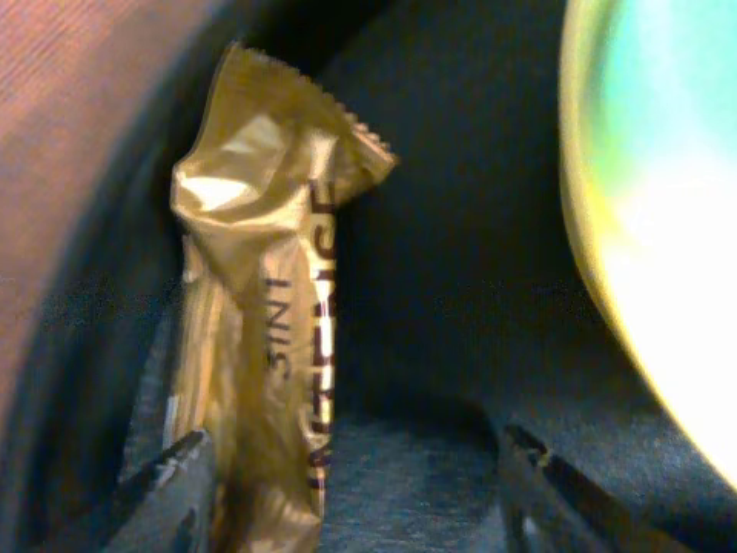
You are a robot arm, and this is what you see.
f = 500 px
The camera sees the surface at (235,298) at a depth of 9.1 cm.
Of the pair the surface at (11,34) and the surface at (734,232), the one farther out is the surface at (11,34).
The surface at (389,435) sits 10.3 cm from the camera.
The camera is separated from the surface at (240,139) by 8.9 cm.
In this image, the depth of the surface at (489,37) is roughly 10.4 cm.
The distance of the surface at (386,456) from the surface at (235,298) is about 4.5 cm.
